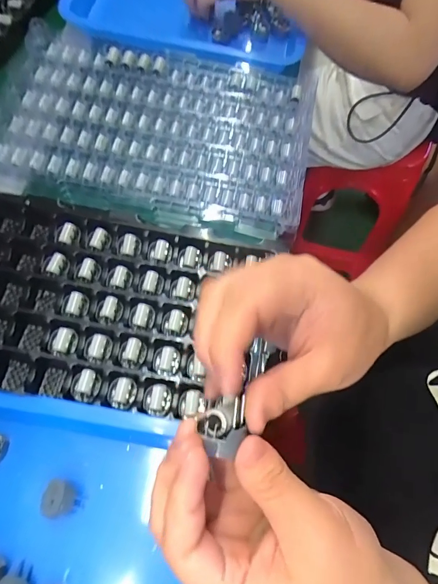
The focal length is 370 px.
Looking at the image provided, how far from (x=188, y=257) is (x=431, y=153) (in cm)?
71.7

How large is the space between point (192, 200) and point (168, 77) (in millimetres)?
186

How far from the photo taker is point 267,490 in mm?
167

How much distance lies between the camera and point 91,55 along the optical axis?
20.18 inches

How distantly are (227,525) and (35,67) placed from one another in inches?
22.08

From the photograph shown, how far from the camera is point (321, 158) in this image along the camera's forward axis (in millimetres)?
807

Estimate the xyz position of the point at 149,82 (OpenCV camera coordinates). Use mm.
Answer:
(-83, -257, 496)

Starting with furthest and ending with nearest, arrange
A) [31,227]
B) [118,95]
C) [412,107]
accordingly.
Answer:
[412,107], [118,95], [31,227]

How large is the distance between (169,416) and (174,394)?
0.022 metres

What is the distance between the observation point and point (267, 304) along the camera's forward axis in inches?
6.90

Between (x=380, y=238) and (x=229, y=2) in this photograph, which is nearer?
(x=229, y=2)

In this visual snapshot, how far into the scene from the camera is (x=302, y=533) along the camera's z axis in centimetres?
16.0

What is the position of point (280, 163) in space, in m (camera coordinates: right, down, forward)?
(0.076, -0.151, 0.459)

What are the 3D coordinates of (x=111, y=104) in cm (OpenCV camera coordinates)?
(-12.6, -22.1, 48.1)

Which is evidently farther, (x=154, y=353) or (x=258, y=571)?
(x=154, y=353)

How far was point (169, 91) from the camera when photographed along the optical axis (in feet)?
1.661

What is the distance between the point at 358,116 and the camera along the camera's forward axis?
719 mm

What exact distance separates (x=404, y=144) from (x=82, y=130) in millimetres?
622

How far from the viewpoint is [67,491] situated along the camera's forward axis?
12.11 inches

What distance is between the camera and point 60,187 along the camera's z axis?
1.423ft

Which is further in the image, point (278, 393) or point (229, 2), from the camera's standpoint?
point (229, 2)

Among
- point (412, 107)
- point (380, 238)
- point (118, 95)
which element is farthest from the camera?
point (380, 238)

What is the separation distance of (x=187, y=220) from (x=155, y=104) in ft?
0.527
